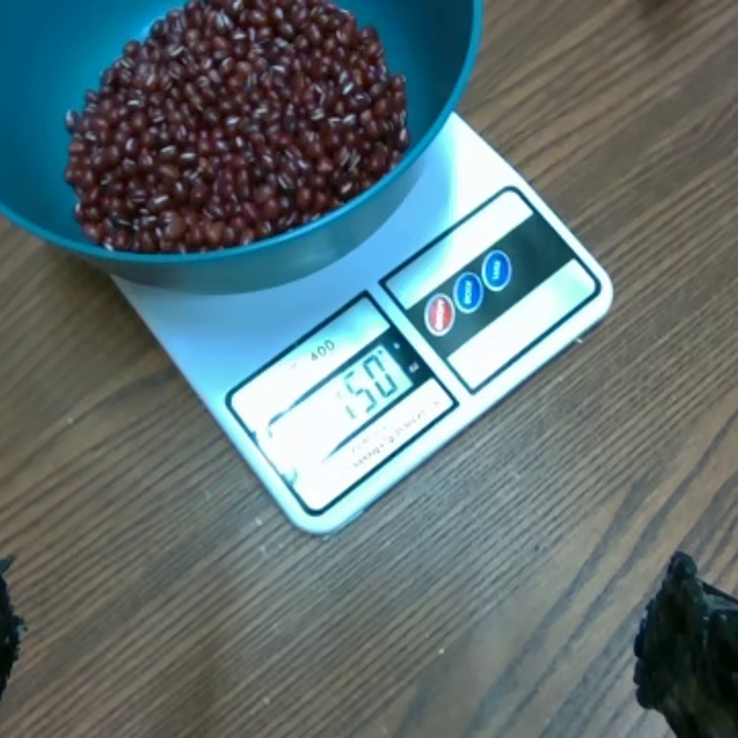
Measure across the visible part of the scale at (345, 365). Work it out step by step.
Physical span: about 15.1 cm
Opposite edges: (214, 415), (524, 182)
Apparent span = sqrt((524 - 214)^2 + (415 - 182)^2) = 388 px
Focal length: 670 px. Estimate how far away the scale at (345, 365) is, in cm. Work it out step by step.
Depth = focal length * physical span / apparent span = 670 * 15.1 / 388 = 26.1 cm
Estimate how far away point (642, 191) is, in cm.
28.2
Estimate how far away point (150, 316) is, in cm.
25.7
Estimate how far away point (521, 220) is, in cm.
26.0
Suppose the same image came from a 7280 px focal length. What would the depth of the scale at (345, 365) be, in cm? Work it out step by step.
Depth = focal length * physical span / apparent span = 7280 * 15.1 / 388 = 283.3 cm
